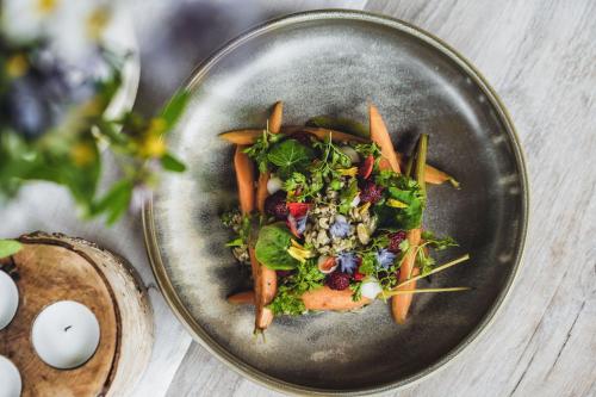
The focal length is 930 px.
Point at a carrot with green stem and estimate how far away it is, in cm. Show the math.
Pixel: (413, 241)
Endpoints: (401, 322), (424, 136)
Span in pixels = √((424 - 401)² + (322 - 136)²) = 187 px
Physical span ≈ 12.4 cm
Distance from the camera = focal length × physical span / span in pixels = 930 × 12.4 / 187 = 61.7 cm
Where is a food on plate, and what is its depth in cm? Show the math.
Pixel: (330, 217)
Endpoints: (237, 179), (466, 289)
Span in pixels = √((466 - 237)² + (289 - 179)²) = 254 px
Physical span ≈ 16.1 cm
Distance from the camera = focal length × physical span / span in pixels = 930 × 16.1 / 254 = 58.9 cm
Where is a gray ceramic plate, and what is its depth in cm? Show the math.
Pixel: (341, 90)
Endpoints: (280, 386), (398, 22)
Span in pixels = √((398 - 280)² + (386 - 22)²) = 383 px
Physical span ≈ 25.3 cm
Distance from the camera = focal length × physical span / span in pixels = 930 × 25.3 / 383 = 61.4 cm
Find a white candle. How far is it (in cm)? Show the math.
Pixel: (66, 334)
Endpoints: (50, 365), (81, 304)
Span in pixels = √((81 - 50)² + (365 - 304)²) = 68 px
Physical span ≈ 4.2 cm
Distance from the camera = focal length × physical span / span in pixels = 930 × 4.2 / 68 = 57.4 cm
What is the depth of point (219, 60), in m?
0.586
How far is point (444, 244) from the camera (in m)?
0.615
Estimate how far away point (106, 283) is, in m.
0.565
